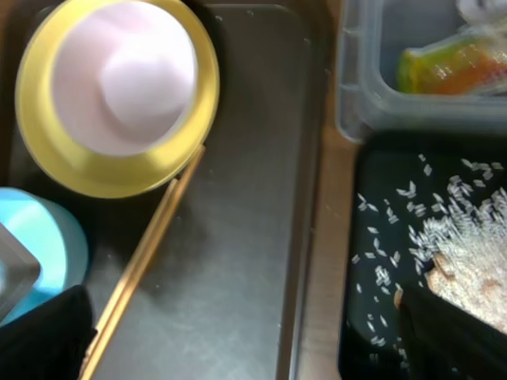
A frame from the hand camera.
Question: To keep the part of the round yellow plate at [100, 175] in view, which half of the photo should you cover, the right or left?
Answer: right

Question: If the round yellow plate at [100, 175] were pushed a little toward the right edge of the frame, would it get farther from the centre?
Answer: no

